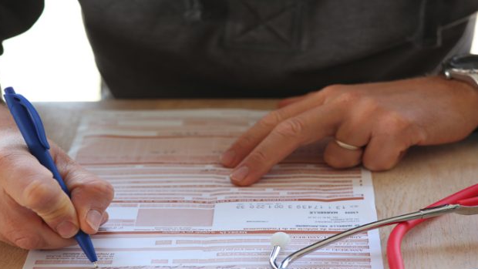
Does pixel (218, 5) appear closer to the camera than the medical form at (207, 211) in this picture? no
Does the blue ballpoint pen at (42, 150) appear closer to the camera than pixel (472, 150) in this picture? yes
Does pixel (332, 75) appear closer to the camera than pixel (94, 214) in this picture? no
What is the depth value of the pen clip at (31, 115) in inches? roughly 24.7 inches
